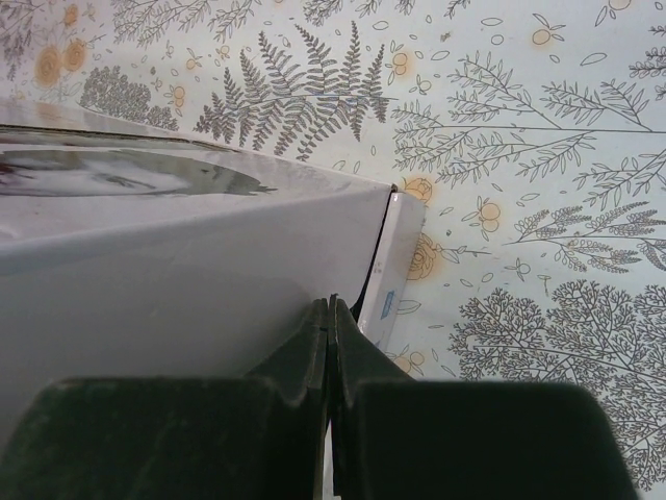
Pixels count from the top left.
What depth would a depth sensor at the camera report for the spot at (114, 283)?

around 8.0 cm

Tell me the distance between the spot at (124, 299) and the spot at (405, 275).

around 18.3 cm

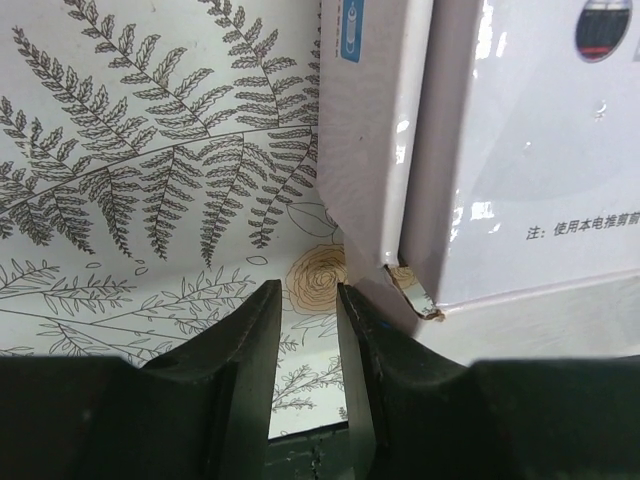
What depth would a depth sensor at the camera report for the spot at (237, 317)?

around 10.4 cm

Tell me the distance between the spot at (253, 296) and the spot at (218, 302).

around 5.4 cm

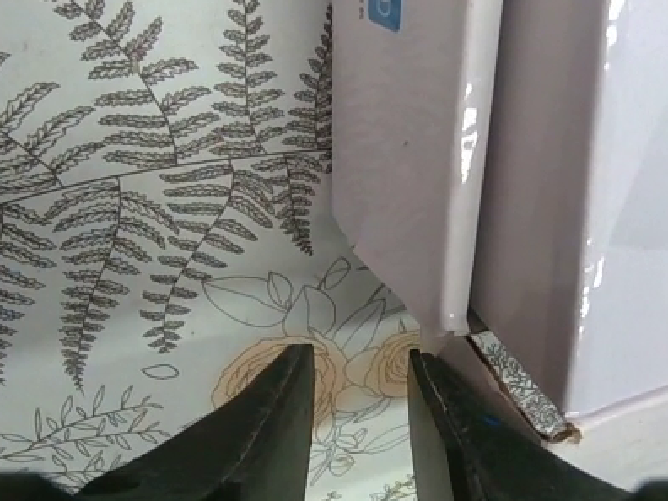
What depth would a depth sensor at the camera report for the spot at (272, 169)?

around 16.1 cm

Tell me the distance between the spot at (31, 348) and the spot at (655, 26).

around 14.6 cm

